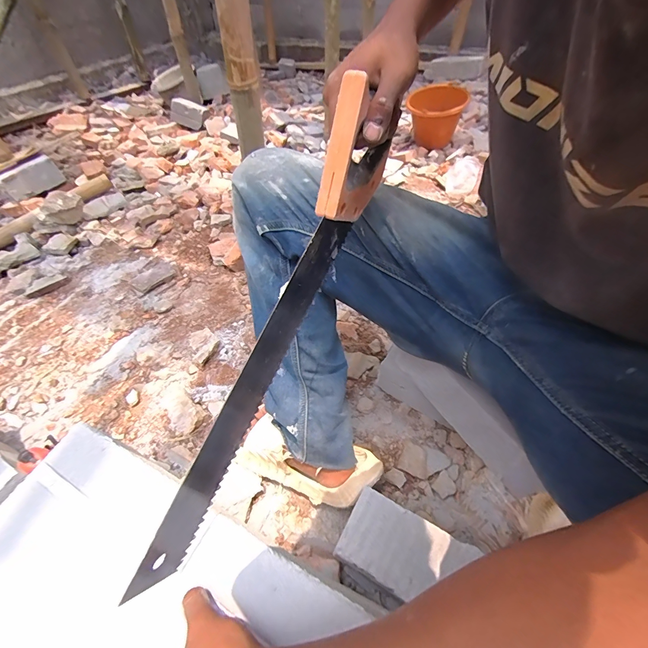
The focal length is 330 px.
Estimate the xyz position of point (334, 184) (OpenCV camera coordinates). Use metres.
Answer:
(0.009, -0.126, 0.299)

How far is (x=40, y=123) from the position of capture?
1.65 metres

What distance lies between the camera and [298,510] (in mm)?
527

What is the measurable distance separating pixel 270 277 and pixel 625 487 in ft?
1.31

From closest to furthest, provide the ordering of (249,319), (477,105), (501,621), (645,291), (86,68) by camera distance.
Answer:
(501,621)
(645,291)
(249,319)
(477,105)
(86,68)

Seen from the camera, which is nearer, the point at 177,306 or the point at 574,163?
the point at 574,163

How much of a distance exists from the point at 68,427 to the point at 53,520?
0.33m

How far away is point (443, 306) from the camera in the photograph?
0.37 metres

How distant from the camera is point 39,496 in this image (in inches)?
14.41

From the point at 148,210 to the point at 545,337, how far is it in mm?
1296

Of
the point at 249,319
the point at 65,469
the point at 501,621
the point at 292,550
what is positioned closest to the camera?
the point at 501,621

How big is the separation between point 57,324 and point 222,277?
15.71 inches

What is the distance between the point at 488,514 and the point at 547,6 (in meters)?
0.64

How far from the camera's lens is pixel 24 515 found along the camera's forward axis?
35.7 cm

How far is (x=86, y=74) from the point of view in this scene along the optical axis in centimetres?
193.8

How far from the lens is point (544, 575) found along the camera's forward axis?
0.16m

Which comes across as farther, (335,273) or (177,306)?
(177,306)

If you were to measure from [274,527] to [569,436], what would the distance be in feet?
1.42

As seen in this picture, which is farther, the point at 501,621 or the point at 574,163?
the point at 574,163

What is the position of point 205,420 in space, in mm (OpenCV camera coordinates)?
(-221, 180, 618)

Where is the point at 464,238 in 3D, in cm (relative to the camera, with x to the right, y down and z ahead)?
(15.4, -9.4, 36.4)

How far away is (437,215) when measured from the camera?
391mm

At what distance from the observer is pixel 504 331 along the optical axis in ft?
1.05
